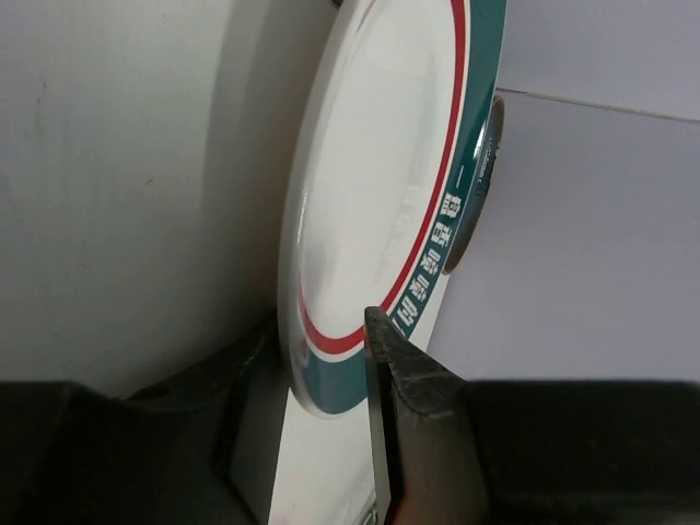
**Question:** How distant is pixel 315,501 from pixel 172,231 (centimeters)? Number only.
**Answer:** 23.7

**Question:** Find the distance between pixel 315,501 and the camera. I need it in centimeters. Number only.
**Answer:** 27.0

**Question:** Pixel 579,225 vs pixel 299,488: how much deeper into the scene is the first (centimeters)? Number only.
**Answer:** 18.3

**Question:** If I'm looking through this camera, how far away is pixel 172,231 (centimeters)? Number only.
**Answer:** 9.4

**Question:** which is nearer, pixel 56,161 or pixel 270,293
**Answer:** pixel 56,161

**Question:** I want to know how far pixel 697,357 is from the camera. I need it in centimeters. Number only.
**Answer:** 38.9

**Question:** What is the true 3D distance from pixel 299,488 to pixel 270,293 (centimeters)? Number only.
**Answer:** 14.4

